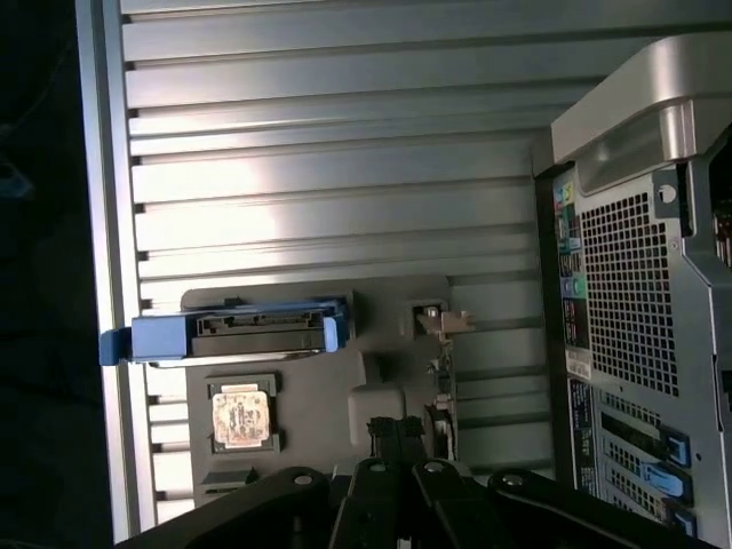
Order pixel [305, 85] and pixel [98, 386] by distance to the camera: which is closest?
pixel [305, 85]

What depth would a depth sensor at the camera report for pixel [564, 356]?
0.356 m

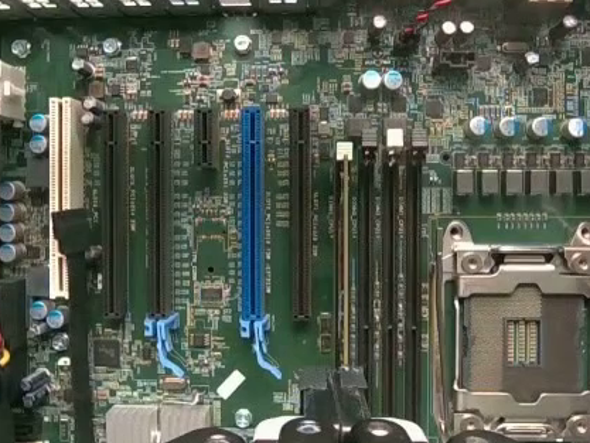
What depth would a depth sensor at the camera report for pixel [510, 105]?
0.241 m

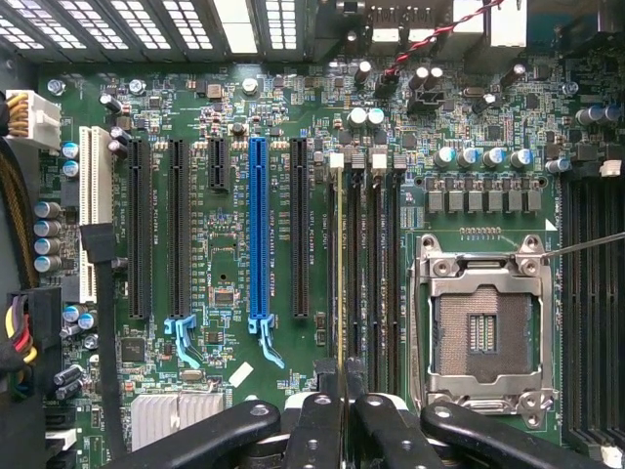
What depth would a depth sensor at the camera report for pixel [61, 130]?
0.199 m

